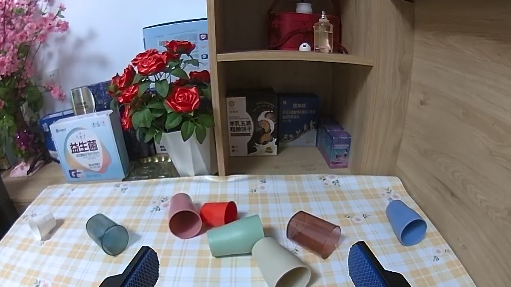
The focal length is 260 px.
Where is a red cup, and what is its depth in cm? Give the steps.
Location: (216, 215)
Opposite edges: (200, 215), (237, 213)
Size in the image = √((237 − 200)² + (215 − 213)²) = 37 px
Actual size ≈ 8.2 cm
Distance = focal length × actual size ÷ size in the image = 260 × 8.2 ÷ 37 = 57.6 cm
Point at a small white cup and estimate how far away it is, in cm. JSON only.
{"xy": [41, 225], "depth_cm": 51.0}
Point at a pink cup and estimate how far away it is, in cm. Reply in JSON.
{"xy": [185, 223], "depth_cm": 57.4}
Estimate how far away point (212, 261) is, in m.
0.496
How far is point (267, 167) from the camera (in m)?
0.879
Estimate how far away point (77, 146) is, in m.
0.775
